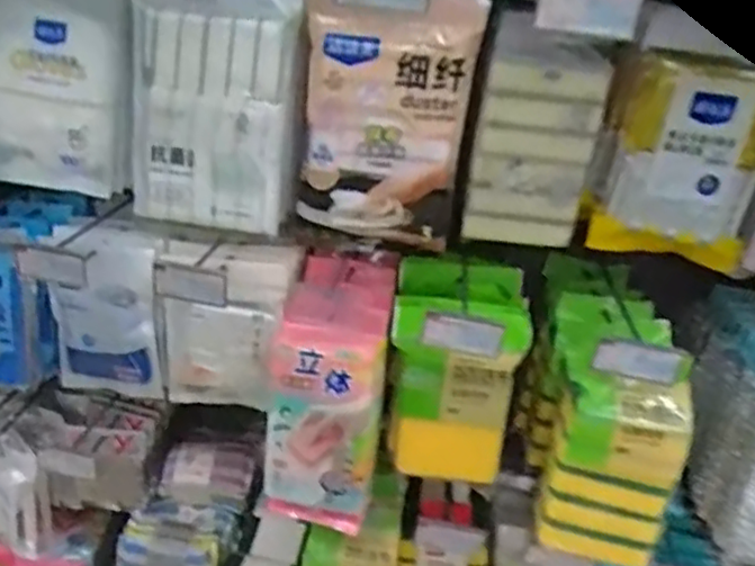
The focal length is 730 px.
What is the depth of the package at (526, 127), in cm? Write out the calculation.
Endpoints: (529, 11), (490, 242)
Physical size ≈ 23.5 cm
Size in the image = sqrt((529 - 490)^2 + (242 - 11)^2) = 234 px
Depth = focal length * physical size / size in the image = 730 * 23.5 / 234 = 73.3 cm
